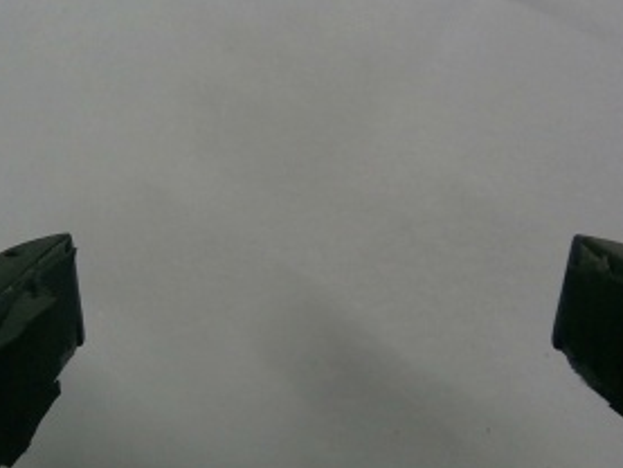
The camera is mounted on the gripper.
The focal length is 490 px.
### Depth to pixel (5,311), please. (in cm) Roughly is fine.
7

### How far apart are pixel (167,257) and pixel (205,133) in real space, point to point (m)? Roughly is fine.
0.05

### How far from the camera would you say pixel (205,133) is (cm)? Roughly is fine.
17

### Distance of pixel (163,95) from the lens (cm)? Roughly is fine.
18

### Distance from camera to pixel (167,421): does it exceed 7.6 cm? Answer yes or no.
yes

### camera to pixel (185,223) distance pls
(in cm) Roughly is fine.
16

